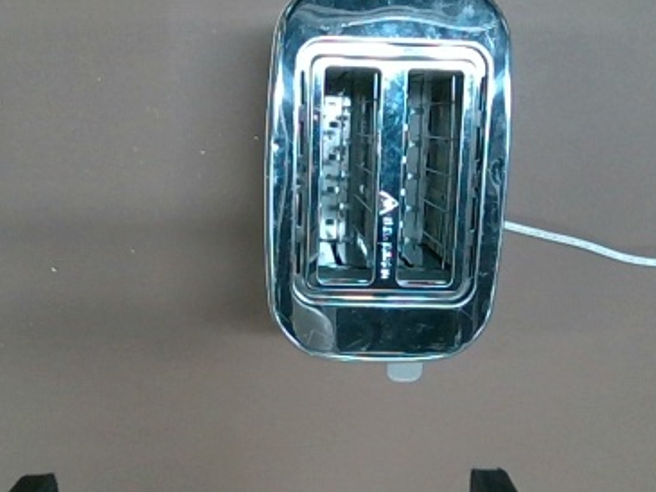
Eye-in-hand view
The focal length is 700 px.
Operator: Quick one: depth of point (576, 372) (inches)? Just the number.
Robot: 26.3
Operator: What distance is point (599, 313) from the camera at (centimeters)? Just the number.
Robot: 65.9
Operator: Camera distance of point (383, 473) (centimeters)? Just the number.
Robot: 67.8
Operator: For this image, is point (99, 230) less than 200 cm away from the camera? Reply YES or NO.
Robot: YES
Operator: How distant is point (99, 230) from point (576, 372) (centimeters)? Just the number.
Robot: 46.4
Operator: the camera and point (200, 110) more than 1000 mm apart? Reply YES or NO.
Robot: NO
